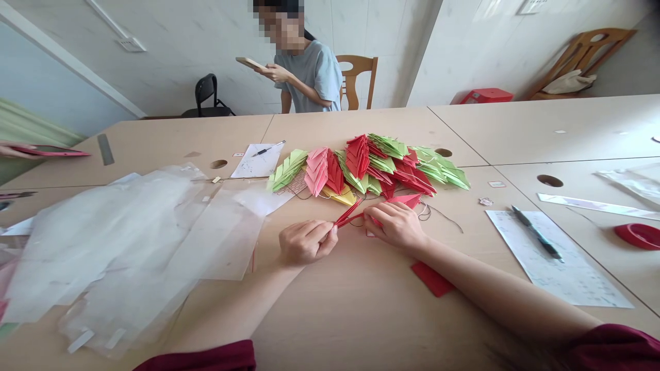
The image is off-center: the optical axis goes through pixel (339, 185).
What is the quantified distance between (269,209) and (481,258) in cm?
44.7

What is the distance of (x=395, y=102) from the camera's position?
5.360 ft

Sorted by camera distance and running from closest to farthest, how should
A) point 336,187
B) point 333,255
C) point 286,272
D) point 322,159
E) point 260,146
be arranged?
point 286,272
point 333,255
point 336,187
point 322,159
point 260,146

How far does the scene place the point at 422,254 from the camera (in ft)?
0.874

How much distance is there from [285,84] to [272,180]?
91.7 centimetres

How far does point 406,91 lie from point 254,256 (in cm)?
197.1

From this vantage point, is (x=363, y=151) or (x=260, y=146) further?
(x=260, y=146)

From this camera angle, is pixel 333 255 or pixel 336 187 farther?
pixel 336 187

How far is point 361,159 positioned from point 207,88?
1.714 meters

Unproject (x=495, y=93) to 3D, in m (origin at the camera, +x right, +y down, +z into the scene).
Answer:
(1.407, -1.104, 1.469)

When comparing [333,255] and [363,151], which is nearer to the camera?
[333,255]

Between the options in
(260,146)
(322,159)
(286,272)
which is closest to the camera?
(286,272)

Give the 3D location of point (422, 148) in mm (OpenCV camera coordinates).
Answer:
(256, -152, 507)

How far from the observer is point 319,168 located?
411 millimetres

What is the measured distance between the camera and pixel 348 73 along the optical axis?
0.975m

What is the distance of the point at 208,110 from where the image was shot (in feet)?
5.132

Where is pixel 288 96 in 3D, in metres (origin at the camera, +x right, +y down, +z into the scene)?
(-0.333, -0.751, 1.036)

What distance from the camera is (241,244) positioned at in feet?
1.067

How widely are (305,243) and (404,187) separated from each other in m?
0.304

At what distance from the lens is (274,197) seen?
0.401 metres

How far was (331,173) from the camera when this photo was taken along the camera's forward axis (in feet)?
1.373

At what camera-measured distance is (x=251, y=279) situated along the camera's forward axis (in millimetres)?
273

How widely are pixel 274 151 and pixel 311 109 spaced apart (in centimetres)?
60.0
